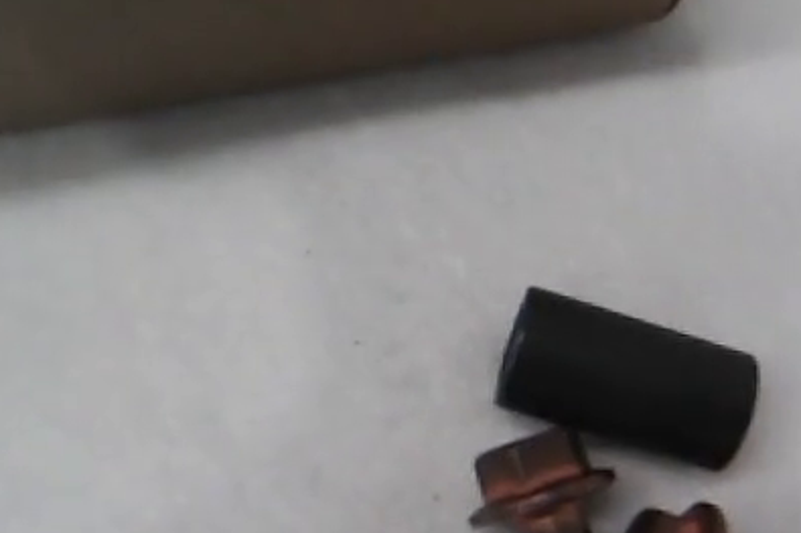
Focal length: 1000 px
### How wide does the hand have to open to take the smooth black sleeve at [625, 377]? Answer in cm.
1.8 cm

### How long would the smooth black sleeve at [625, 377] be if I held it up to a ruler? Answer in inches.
My estimate is 1.4 in.

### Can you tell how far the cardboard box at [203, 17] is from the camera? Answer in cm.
That's 11.8 cm.

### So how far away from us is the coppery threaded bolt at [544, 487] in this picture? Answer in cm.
13.5 cm.

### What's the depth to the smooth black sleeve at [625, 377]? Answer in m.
That's 0.138 m.

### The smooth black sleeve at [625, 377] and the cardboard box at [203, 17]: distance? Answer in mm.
Around 69 mm, point to point.

